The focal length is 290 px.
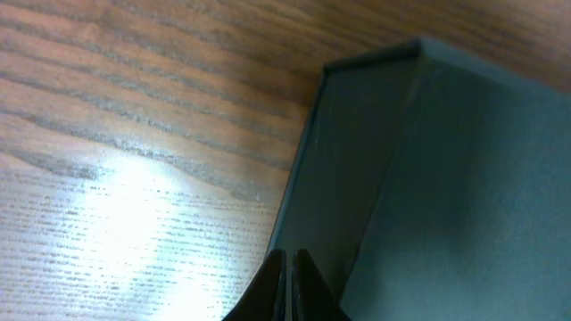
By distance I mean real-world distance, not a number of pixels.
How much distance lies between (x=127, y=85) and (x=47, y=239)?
0.281 ft

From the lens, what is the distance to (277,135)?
150 millimetres

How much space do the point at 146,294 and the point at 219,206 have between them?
0.210 ft

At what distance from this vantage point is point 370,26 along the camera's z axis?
0.147 m

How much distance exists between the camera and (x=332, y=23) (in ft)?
0.468

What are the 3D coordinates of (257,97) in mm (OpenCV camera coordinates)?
(-15, -31, 144)

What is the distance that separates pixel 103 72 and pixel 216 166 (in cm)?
6.5

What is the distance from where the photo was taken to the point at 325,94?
14.8 cm

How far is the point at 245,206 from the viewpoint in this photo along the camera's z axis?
156 millimetres

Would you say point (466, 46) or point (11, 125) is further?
point (466, 46)

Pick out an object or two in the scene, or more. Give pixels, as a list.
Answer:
- container [446, 178]

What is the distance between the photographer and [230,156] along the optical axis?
14.8cm

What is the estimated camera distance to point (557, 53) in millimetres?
174

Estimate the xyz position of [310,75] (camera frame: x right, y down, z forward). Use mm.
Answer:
(11, -43, 146)

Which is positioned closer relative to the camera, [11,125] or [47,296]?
[11,125]

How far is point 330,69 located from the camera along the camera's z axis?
14.4cm
